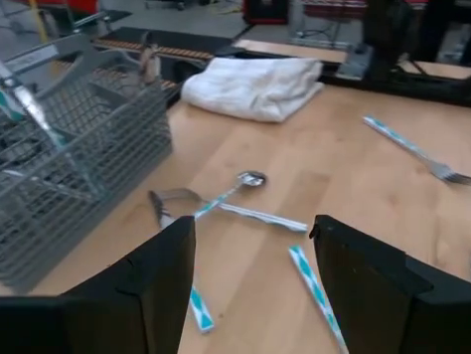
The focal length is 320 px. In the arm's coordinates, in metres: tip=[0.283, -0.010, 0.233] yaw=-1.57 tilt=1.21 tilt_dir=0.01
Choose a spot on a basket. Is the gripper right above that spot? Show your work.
Basket: at (15, 219)
Spot straight below the gripper: below the picture
Error right in the picture: about -0.229 m
Error up in the picture: about 0.150 m
Picture right, in the arm's axes = (cos(yaw), sin(yaw)) = (cos(-1.57), sin(-1.57)) = (0.001, -1.000)
Picture up, in the arm's axes = (-sin(yaw), cos(yaw)) = (1.000, 0.001)
Move = error right * picture right + error up * picture up = -0.229 * (0.001, -1.000) + 0.150 * (1.000, 0.001) = (0.150, 0.229) m
New position = tip + move = (0.283, -0.010) + (0.150, 0.229) = (0.433, 0.219) m
Distance to move = sqrt(0.150^2 + 0.229^2) = 0.274 m
Lined up (within 0.02 m)? 0.274 >= 0.02, so no
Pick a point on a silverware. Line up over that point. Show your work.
Silverware: at (183, 193)
Spot straight below the gripper: below the picture
Error right in the picture: about -0.077 m
Error up in the picture: about 0.272 m
Picture right, in the arm's axes = (cos(yaw), sin(yaw)) = (cos(-1.57), sin(-1.57)) = (0.001, -1.000)
Picture up, in the arm's axes = (-sin(yaw), cos(yaw)) = (1.000, 0.001)
Move = error right * picture right + error up * picture up = -0.077 * (0.001, -1.000) + 0.272 * (1.000, 0.001) = (0.272, 0.077) m
New position = tip + move = (0.283, -0.010) + (0.272, 0.077) = (0.555, 0.067) m
Distance to move = sqrt(0.272^2 + 0.077^2) = 0.283 m
Lined up before moving (within 0.02 m)? 0.283 >= 0.02, so no
